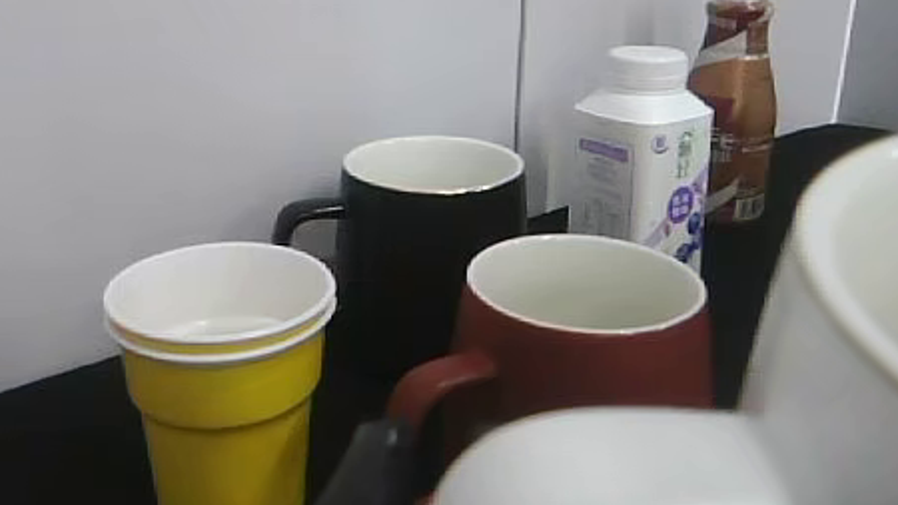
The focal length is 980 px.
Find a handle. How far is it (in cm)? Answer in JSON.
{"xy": [304, 210], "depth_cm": 43.5}
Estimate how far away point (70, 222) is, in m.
0.416
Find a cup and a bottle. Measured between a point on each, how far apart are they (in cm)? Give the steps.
Cup: at (238, 404), depth ~ 29.9 cm
Bottle: at (641, 130), depth ~ 48.4 cm
Gap in the image plane ~ 19.5 cm
Depth gap = 48.4 - 29.9 = 18.5 cm
Distance = sqrt(gap in the image plane**2 + depth gap**2) = sqrt(19.5**2 + 18.5**2) = 26.9 cm
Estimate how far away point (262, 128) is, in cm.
46.8
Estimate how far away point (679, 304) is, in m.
0.330
